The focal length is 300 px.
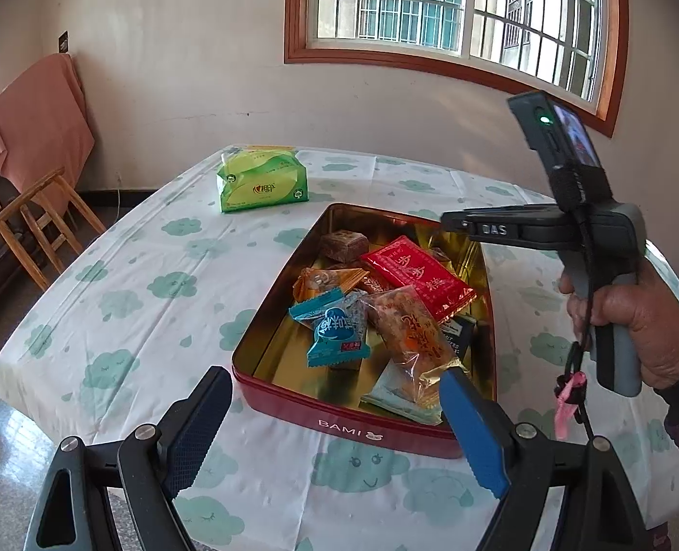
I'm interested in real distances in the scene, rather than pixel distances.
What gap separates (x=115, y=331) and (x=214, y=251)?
0.155m

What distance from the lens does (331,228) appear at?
1.145ft

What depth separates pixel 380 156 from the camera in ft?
2.117

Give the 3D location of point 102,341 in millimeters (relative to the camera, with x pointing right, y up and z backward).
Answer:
(-245, -65, -231)

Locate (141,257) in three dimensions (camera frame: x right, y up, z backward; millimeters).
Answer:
(-263, 27, -334)

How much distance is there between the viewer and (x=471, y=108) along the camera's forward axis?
1.027m

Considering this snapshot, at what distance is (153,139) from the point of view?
4.587 ft

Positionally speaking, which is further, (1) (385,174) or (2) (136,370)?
(1) (385,174)

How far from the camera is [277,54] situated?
1.042 m

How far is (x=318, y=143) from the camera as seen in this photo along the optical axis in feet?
4.199

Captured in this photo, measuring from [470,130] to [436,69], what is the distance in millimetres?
301

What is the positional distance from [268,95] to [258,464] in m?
1.417

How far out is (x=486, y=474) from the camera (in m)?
0.064

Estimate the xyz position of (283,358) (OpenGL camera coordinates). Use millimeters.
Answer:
(-48, -70, -242)

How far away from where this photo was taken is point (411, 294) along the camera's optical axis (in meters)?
0.236

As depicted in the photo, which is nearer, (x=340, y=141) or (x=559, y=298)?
(x=559, y=298)

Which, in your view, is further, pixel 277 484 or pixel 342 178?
pixel 342 178

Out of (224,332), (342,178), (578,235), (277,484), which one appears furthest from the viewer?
(342,178)

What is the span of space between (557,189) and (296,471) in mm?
243

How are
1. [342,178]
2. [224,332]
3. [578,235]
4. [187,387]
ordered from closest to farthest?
[578,235] < [187,387] < [224,332] < [342,178]

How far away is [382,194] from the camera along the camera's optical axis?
48.4 cm

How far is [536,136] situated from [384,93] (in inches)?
45.89

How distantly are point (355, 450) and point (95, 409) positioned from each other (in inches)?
8.89
